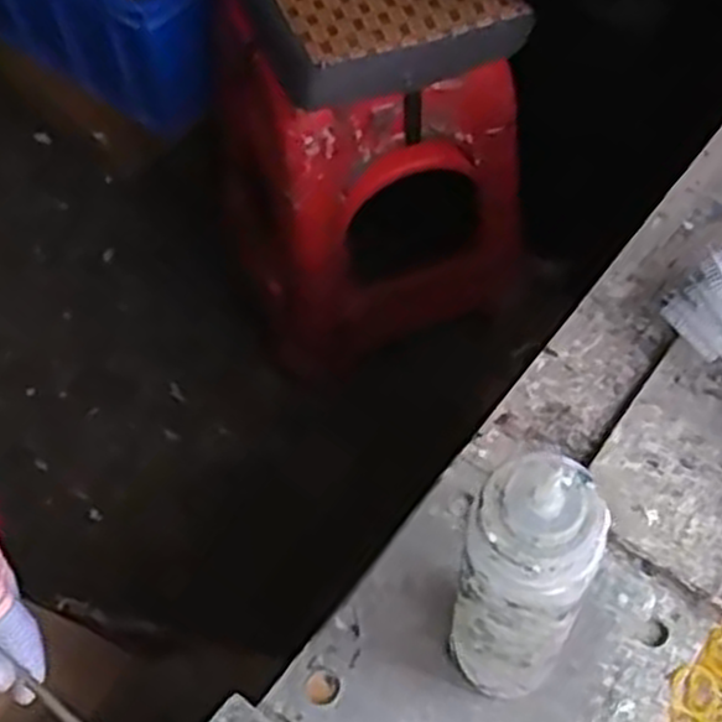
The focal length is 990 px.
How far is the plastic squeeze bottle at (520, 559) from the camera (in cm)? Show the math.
Edges: (550, 451), (509, 698)
Actual size ≈ 12.5 cm
Size in pixels = √((550 − 509)² + (698 − 451)²) = 250 px
Distance from the camera = focal length × actual size / size in pixels = 990 × 12.5 / 250 = 49.5 cm
